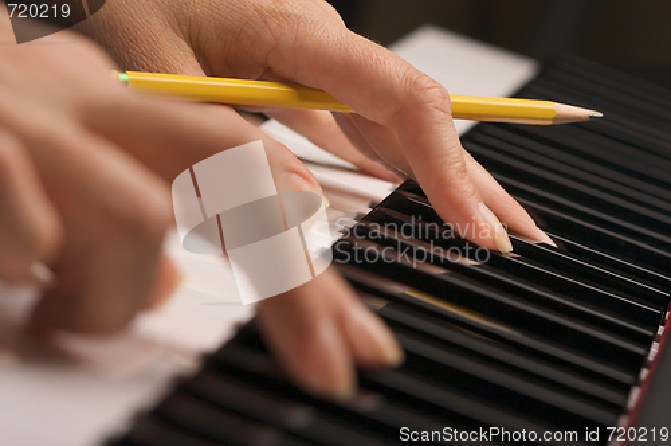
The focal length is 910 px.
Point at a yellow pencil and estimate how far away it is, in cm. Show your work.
Location: (328, 104)
Edges: (114, 71), (601, 116)
Size in pixels = sqrt((601 - 114)^2 + (116 - 71)^2) = 489 px
Physical size ≈ 16.1 cm
Distance from the camera = focal length * physical size / size in pixels = 910 * 16.1 / 489 = 30.0 cm
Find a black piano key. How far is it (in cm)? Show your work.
Location: (499, 305)
Edges: (336, 246), (642, 359)
Size in pixels = sqrt((642 - 336)^2 + (359 - 246)^2) = 326 px
Physical size ≈ 8.5 cm
Distance from the camera = focal length * physical size / size in pixels = 910 * 8.5 / 326 = 23.7 cm
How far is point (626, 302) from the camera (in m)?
0.251
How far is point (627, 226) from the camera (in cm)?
29.5
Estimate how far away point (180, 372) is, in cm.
19.7
